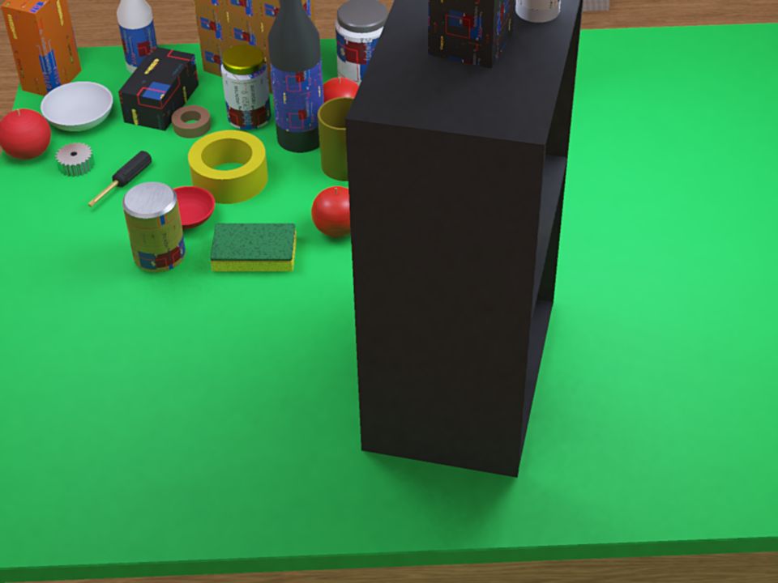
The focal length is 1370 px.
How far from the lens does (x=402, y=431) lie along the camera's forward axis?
5.381 ft

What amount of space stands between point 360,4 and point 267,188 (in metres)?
0.344

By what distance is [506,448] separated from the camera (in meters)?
1.616

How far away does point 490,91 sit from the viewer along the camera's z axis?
134.9 cm

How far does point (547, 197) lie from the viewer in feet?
5.303

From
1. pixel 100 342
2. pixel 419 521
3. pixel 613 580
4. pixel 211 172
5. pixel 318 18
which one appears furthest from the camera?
pixel 318 18

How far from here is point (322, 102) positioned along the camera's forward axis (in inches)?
81.29

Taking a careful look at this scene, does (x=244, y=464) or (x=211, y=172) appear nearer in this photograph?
(x=244, y=464)

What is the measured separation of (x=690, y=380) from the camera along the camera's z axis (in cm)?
175.7

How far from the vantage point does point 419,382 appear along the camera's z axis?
1.570 metres

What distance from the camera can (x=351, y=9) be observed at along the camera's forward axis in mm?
2137

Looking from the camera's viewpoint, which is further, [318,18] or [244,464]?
[318,18]

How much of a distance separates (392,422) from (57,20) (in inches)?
36.93

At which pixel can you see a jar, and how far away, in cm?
(357,36), 211.6 cm

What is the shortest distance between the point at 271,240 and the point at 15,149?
0.441 metres

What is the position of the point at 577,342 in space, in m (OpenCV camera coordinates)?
(0.249, 0.067, 1.807)

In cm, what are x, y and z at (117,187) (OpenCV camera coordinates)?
(-40.6, -15.5, 204.5)

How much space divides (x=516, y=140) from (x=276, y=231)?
0.697 metres
